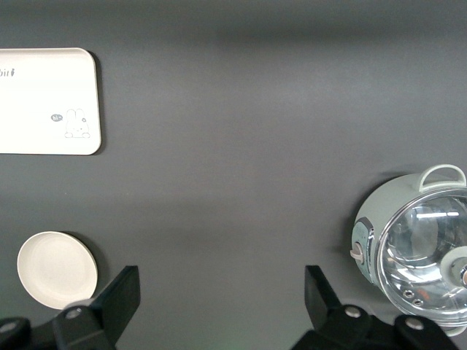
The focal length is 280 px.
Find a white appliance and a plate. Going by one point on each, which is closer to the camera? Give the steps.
White appliance: pixel (49, 102), depth ≈ 61.0 cm
Plate: pixel (57, 269), depth ≈ 68.4 cm
Depths: 61.0 < 68.4
Answer: white appliance
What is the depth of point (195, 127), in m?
0.591
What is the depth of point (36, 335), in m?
0.102
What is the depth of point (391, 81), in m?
0.539
